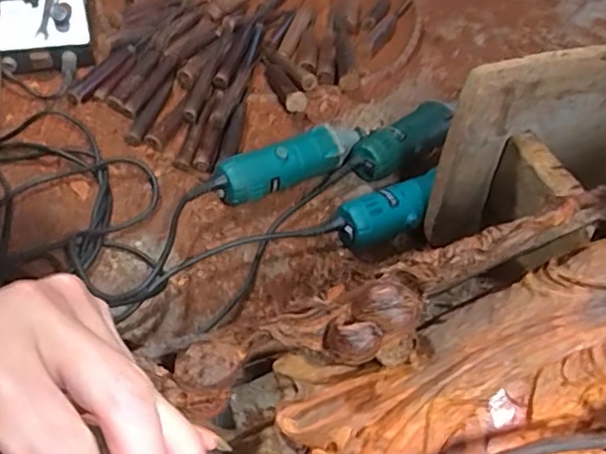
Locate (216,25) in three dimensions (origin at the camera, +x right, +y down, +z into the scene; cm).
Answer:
(-12.6, -29.3, 84.0)

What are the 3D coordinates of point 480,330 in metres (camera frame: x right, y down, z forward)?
(0.086, 0.050, 0.278)

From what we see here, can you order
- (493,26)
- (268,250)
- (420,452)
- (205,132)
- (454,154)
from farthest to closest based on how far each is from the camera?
(493,26), (205,132), (268,250), (454,154), (420,452)

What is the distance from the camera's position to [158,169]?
676 mm

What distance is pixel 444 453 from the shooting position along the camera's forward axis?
0.857ft

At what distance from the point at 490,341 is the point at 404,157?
42.6cm

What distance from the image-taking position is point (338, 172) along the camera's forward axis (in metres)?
0.671

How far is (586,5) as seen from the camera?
1.027 m

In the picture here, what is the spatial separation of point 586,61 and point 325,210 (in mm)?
302

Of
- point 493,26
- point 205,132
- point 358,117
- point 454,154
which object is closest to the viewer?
point 454,154

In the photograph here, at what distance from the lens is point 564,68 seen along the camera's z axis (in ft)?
1.556

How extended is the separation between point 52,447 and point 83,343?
0.115 ft

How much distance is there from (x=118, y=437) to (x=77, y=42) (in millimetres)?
692

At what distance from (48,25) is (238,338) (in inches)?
24.38

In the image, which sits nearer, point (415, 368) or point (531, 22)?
point (415, 368)

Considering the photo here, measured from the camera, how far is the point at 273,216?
2.111ft

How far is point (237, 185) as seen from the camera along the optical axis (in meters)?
0.612

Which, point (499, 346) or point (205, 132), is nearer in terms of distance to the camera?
point (499, 346)

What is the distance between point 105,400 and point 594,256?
9.04 inches

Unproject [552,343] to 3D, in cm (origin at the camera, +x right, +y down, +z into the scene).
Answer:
(11.2, 5.2, 25.8)

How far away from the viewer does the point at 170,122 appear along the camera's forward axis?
0.713 meters

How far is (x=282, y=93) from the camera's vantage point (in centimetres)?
74.2

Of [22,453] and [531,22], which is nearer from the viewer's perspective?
[22,453]
